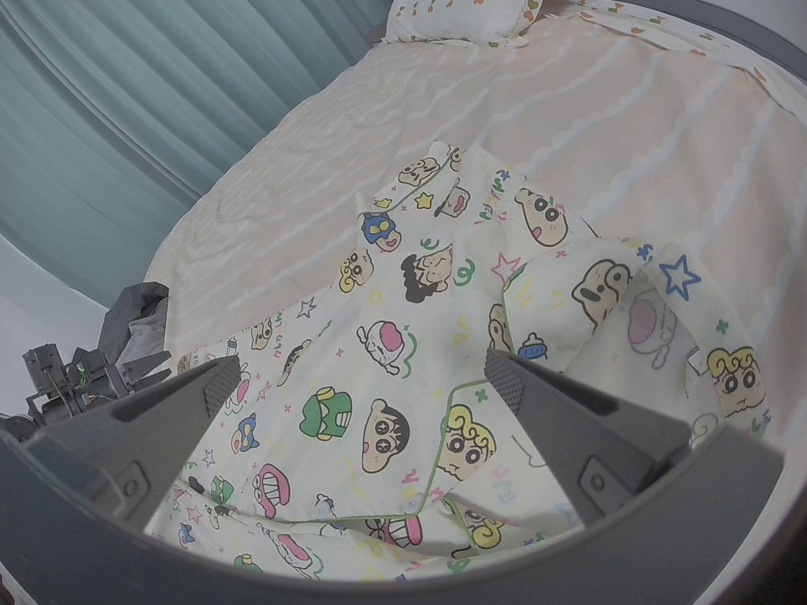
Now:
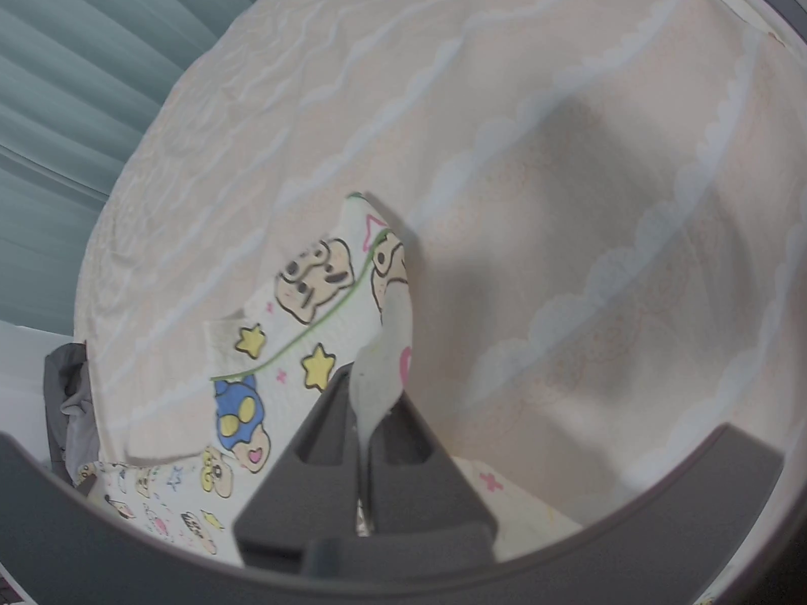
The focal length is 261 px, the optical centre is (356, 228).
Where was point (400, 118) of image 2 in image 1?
[459, 121]
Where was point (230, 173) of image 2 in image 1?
[357, 153]
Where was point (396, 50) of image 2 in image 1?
[459, 95]
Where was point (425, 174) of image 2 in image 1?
[468, 137]
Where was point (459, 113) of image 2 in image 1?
[484, 116]
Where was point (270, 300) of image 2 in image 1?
[394, 185]
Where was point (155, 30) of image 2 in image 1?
[270, 70]
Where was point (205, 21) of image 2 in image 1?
[310, 71]
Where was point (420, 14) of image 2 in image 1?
[472, 78]
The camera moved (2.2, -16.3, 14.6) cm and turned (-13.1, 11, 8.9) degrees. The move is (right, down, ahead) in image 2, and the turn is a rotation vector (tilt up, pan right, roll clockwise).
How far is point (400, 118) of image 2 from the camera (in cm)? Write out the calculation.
In image 1: (459, 121)
Lens distortion: too large to triangulate
Depth ≈ 15.0 cm
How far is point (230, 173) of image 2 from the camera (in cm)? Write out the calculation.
In image 1: (357, 153)
Lens distortion: too large to triangulate
Depth ≈ 24.9 cm
